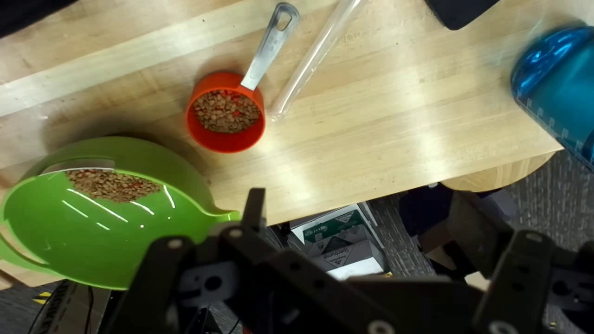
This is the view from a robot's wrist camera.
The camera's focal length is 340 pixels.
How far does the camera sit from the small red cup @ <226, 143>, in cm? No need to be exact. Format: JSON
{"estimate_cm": 35}
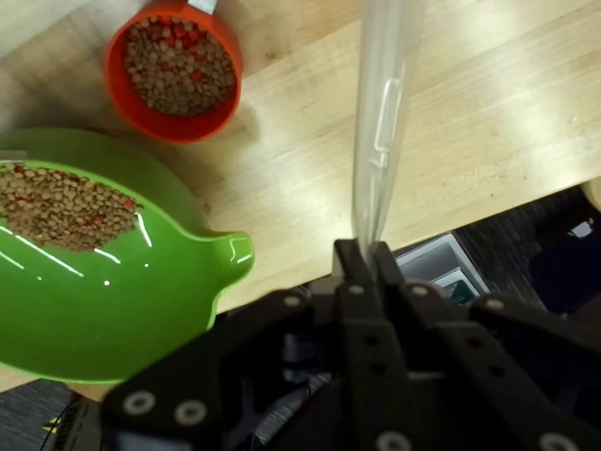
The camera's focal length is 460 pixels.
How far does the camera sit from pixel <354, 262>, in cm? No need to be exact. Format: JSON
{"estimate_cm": 15}
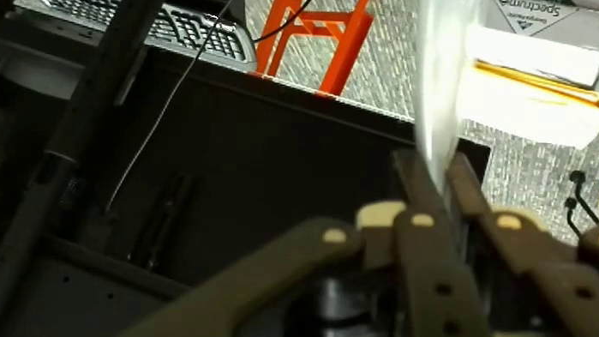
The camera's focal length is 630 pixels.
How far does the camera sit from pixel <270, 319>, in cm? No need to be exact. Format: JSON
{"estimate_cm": 10}
